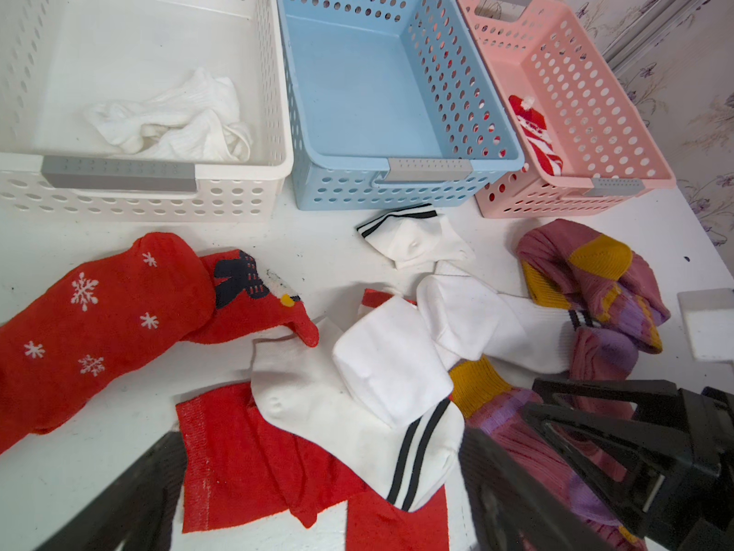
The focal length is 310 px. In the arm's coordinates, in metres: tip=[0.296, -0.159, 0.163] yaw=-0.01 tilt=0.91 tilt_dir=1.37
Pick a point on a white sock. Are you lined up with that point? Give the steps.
White sock: pixel (304, 400)
Where the gripper would land if lowered vertically: (277, 431)
Offset right in the picture ≈ 0.019 m
Offset up in the picture ≈ 0.019 m
Picture right, in the arm's axes = (cos(yaw), sin(yaw)) = (cos(-0.01), sin(-0.01)) = (1.000, -0.010)
Picture up, in the arm's axes = (-sin(yaw), cos(yaw)) = (0.010, 1.000)
Move = offset right · picture right + offset up · picture up = 0.019 · (1.000, -0.010) + 0.019 · (0.010, 1.000) = (0.019, 0.019) m
Goal = tip + move = (0.296, -0.159) + (0.019, 0.019) = (0.315, -0.140) m
Distance to move = √(0.019² + 0.019²) = 0.027 m
Lined up (within 0.02 m)? 0.027 ≥ 0.02, so no
